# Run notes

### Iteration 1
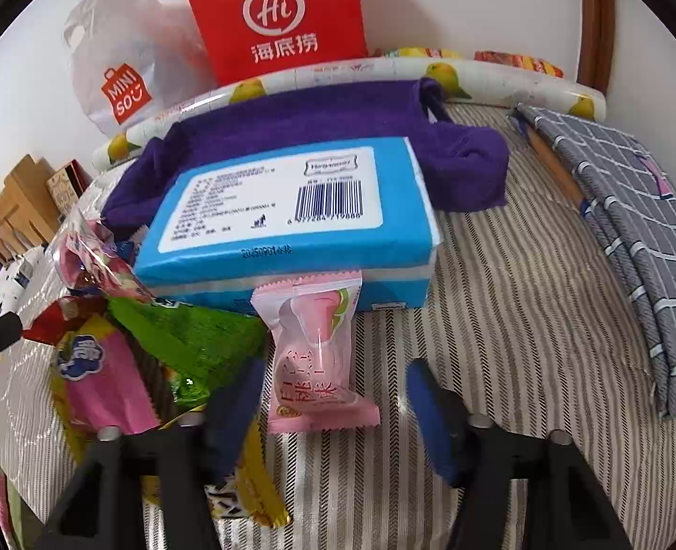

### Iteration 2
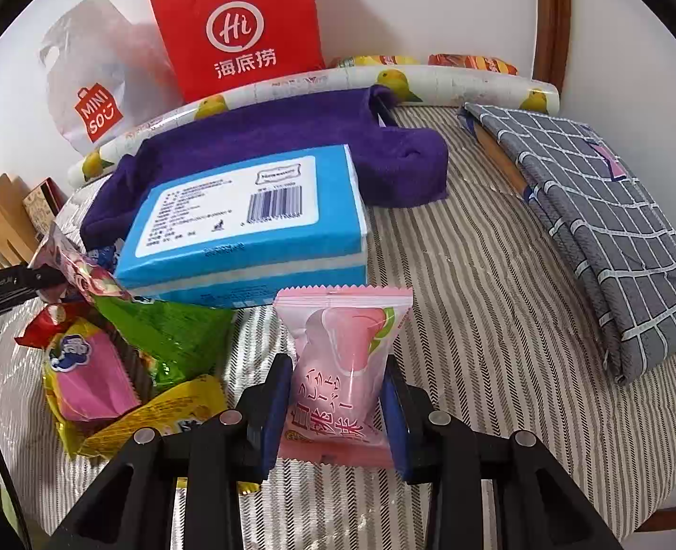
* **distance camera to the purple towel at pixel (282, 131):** 13.0 in
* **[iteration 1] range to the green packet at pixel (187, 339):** 4.7 in
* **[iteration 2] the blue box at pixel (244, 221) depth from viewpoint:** 5.8 in
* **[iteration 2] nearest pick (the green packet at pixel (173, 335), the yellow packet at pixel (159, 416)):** the yellow packet
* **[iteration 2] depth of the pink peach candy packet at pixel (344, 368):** 3.8 in
